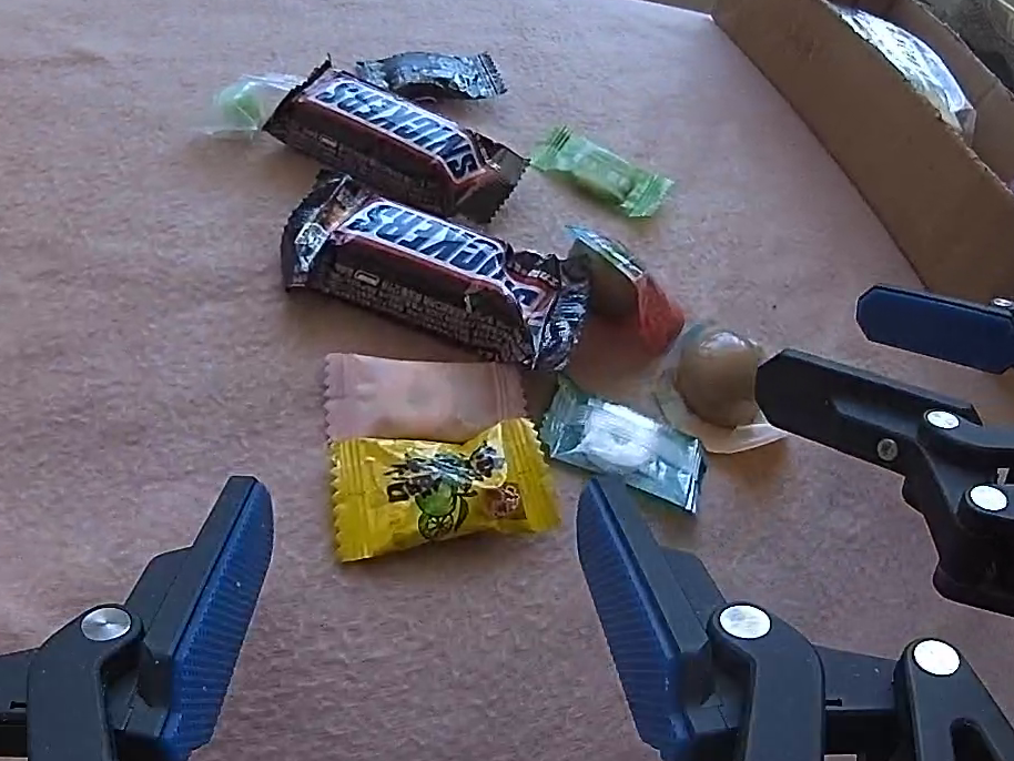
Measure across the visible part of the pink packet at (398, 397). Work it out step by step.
Physical span ≈ 4.8 cm
Edge pixels: (325, 397), (523, 399)
Span in the image = √((523 − 325)² + (399 − 397)²) = 198 px
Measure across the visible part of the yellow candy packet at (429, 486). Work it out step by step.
Physical span ≈ 4.8 cm
Edge pixels: (332, 502), (546, 469)
Span in the image = √((546 − 332)² + (502 − 469)²) = 217 px
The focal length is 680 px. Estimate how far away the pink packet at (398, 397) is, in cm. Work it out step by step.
Distance from the camera = focal length × physical span / span in the image = 680 × 4.8 / 198 = 16.5 cm
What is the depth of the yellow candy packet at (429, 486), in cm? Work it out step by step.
Distance from the camera = focal length × physical span / span in the image = 680 × 4.8 / 217 = 15.0 cm
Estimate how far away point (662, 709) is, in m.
0.069
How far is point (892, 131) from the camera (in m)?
0.242
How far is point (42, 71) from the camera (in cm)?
21.2
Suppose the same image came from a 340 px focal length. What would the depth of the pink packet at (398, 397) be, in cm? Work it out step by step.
Distance from the camera = focal length × physical span / span in the image = 340 × 4.8 / 198 = 8.2 cm
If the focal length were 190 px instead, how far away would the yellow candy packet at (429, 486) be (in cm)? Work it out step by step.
Distance from the camera = focal length × physical span / span in the image = 190 × 4.8 / 217 = 4.2 cm
